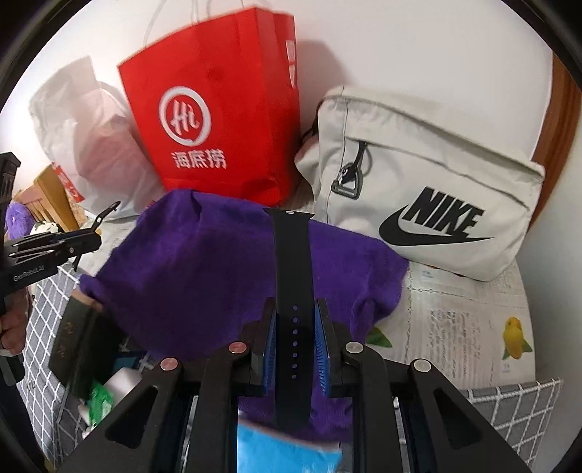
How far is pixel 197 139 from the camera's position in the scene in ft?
0.80

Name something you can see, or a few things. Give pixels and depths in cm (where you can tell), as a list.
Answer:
- grey Nike bag (429, 182): 19.1 cm
- dark box (72, 345)
- longer black strap (293, 261): 12.5 cm
- bird-print sheet (472, 320): 19.8 cm

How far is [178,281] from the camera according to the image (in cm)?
24.9

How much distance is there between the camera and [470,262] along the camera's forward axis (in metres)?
0.21

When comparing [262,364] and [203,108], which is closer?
[262,364]

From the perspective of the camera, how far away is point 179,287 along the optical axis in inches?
9.58

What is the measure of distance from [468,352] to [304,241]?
22.8 centimetres

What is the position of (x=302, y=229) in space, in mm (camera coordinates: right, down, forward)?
(4, -11, 135)

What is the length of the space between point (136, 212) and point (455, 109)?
57.3cm

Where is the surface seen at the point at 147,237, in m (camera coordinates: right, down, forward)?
(-0.224, -0.015, 0.284)

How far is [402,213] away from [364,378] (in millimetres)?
193

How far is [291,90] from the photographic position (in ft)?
0.78

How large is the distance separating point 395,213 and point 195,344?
0.820 ft

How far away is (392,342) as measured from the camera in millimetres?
198

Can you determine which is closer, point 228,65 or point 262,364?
point 262,364

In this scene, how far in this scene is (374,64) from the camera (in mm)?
228

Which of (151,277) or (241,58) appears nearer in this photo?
(241,58)

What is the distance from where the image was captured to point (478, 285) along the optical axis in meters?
0.23
